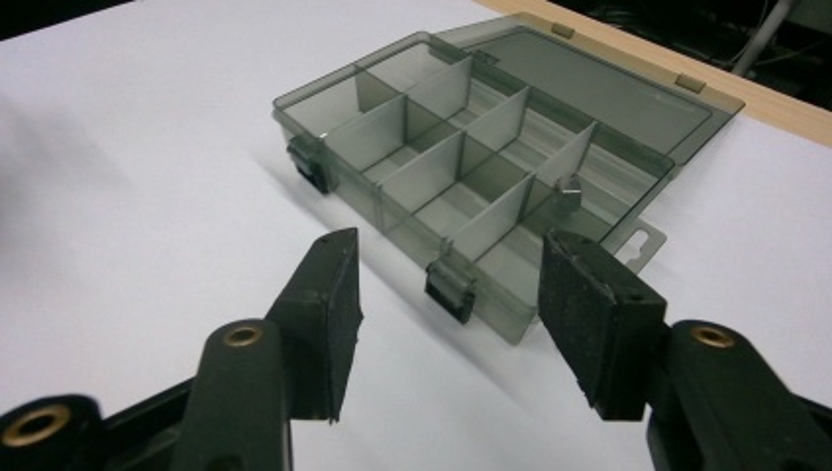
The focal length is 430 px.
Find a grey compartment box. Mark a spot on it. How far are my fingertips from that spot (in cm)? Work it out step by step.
Where the fingertips would meet: at (449, 259), depth ≈ 11.2 cm
Grey compartment box: at (507, 83), depth ≈ 28.1 cm
Forward = object depth − fingertip depth = 28.1 − 11.2 = 16.9 cm
Right of the fingertips ≈ 5.2 cm
Down from the fingertips ≈ -10.7 cm
Straight-line distance = √(forward² + right² + down²) = √(16.9² + 5.2² + (-10.7)²) = 20.7 cm
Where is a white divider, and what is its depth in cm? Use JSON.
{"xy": [367, 138], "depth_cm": 26.3}
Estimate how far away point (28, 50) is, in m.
0.367
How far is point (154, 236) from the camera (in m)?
0.245
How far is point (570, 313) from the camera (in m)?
0.086
